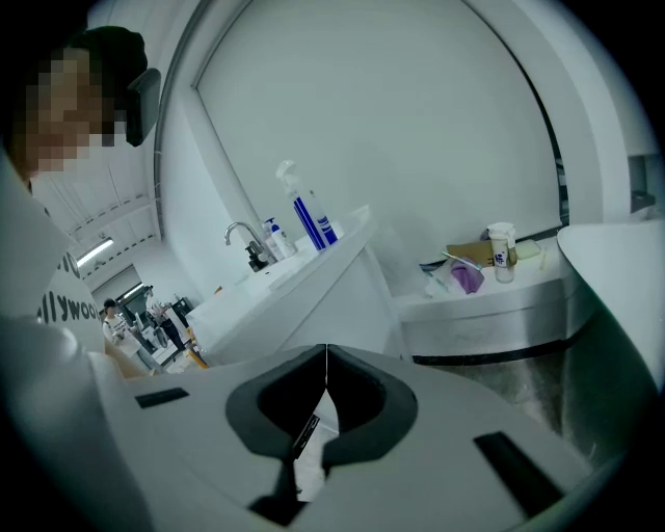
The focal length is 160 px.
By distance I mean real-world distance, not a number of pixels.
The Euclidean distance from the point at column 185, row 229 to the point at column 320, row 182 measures 1.902 m.
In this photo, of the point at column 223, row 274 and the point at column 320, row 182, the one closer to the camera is the point at column 320, row 182.
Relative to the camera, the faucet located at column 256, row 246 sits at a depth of 0.754 m.
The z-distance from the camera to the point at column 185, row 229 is 1.495 m.
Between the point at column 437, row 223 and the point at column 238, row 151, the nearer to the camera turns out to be the point at column 437, row 223.
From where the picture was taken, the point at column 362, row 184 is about 0.606 m away.
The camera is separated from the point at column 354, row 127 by 0.495 m.
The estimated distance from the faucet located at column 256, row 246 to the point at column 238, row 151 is 0.677 m.
